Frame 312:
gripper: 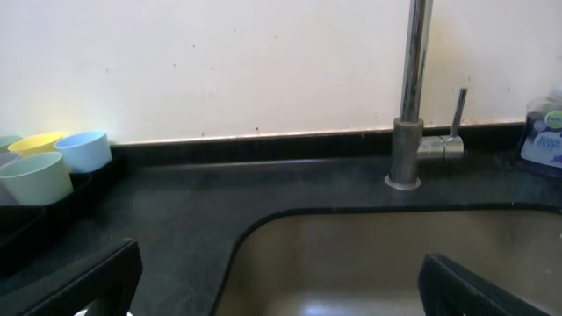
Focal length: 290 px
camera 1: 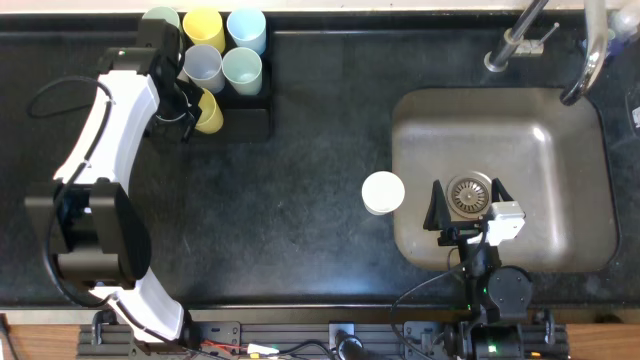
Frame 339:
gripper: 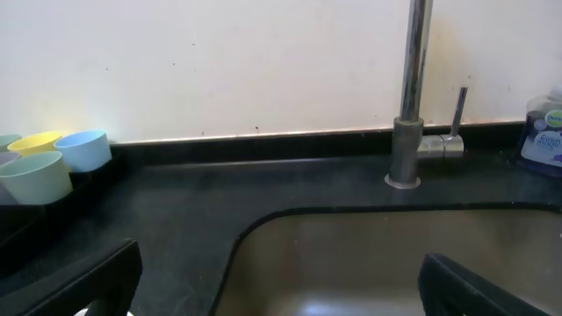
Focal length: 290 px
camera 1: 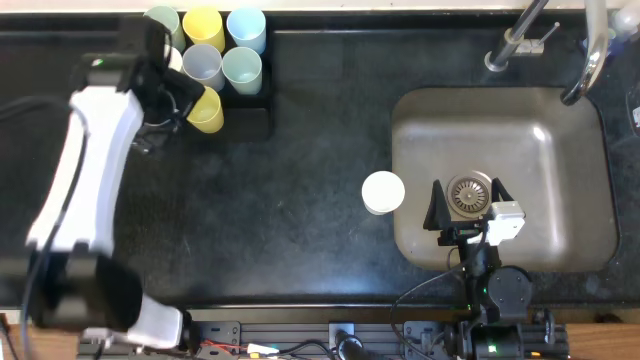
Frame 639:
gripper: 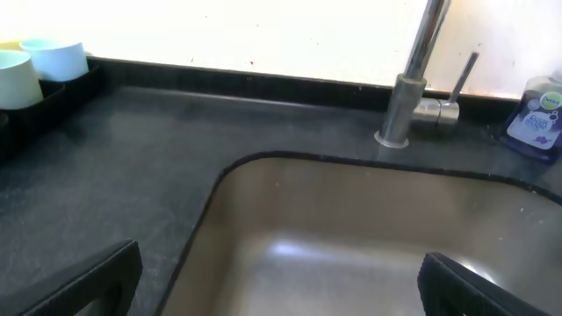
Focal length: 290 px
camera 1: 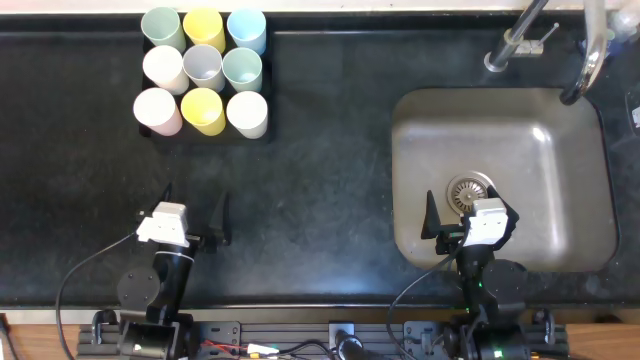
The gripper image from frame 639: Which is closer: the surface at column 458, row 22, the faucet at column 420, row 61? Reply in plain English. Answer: Should be the faucet at column 420, row 61.
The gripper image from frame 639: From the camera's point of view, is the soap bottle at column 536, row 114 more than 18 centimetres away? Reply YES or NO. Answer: YES.
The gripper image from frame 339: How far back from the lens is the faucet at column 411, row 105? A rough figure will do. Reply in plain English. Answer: 36 centimetres.
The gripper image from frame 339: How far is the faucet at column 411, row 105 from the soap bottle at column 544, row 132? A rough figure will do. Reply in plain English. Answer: About 19 centimetres.
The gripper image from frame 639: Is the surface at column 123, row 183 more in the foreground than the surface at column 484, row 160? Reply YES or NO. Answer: YES.
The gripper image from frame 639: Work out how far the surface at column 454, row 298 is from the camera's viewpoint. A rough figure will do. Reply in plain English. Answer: Estimated at 8 centimetres.
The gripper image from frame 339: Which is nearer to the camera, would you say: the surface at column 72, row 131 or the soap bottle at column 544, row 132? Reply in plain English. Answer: the soap bottle at column 544, row 132
